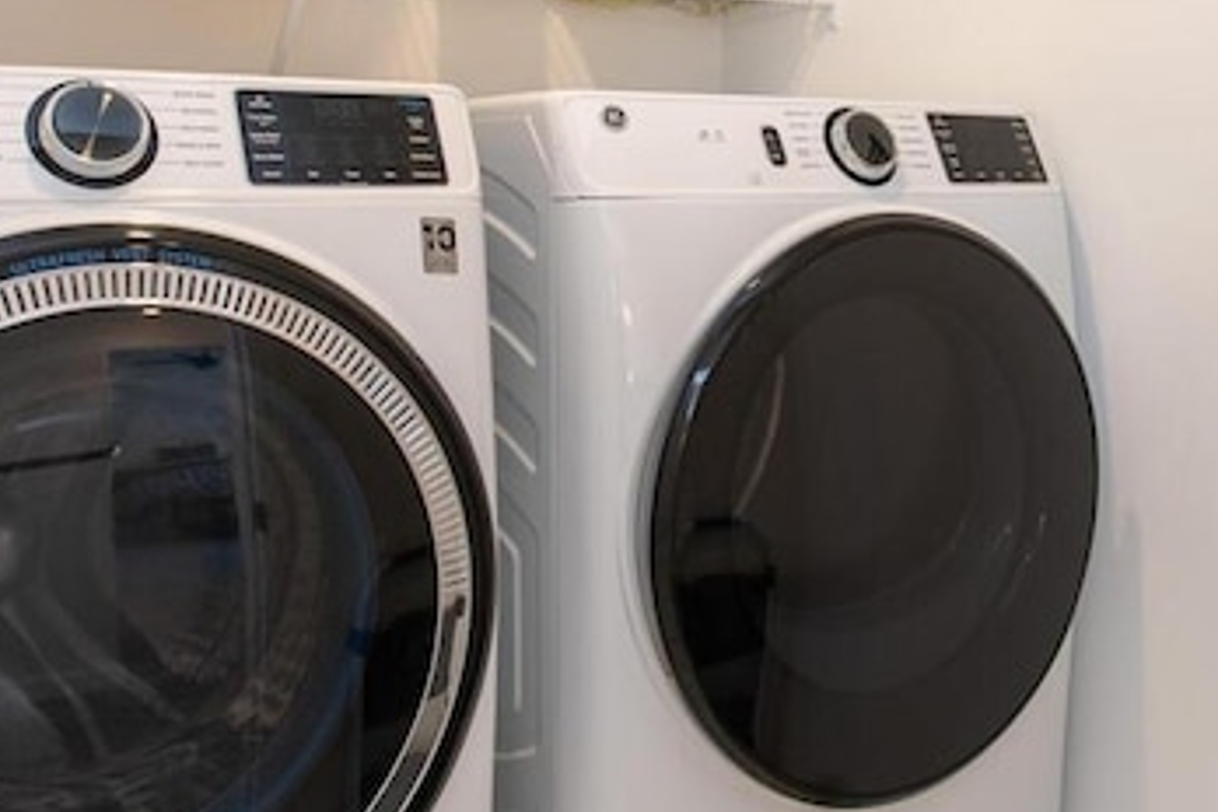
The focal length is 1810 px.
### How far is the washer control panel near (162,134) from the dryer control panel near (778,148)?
0.60 meters.

